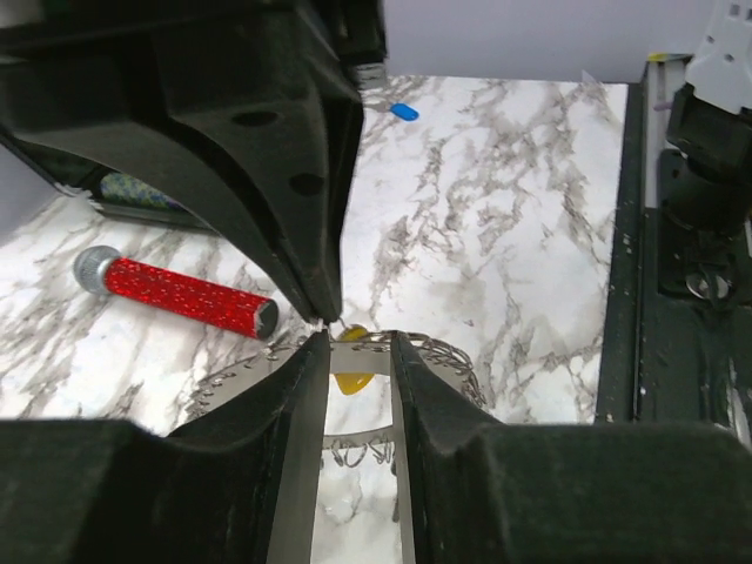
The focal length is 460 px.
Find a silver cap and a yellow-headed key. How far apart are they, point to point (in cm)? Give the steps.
Silver cap: pixel (92, 263), depth ≈ 46.1 cm
Yellow-headed key: pixel (350, 382), depth ≈ 19.5 cm
Difference across the image ≈ 28.5 cm
Depth difference = 46.1 − 19.5 = 26.6 cm
Distance = √(difference across the image² + depth difference²) = √(28.5² + 26.6²) = 39.0 cm
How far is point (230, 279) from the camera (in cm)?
48.2
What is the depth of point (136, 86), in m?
0.072
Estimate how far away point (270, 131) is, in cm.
8.1
